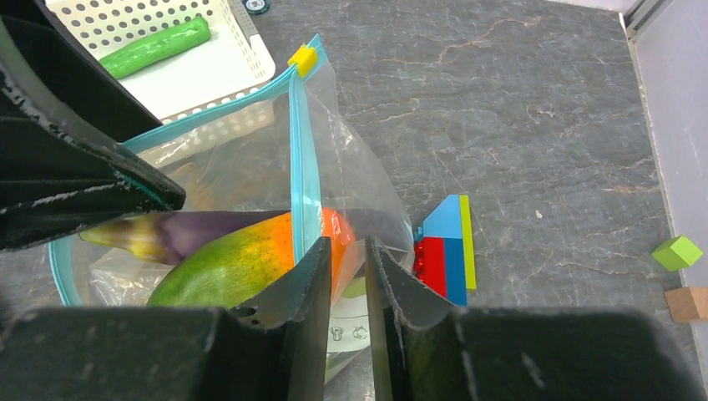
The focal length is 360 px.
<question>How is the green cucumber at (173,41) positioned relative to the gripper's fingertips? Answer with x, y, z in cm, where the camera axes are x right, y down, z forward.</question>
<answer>(-22.5, -22.0, 30.3)</answer>
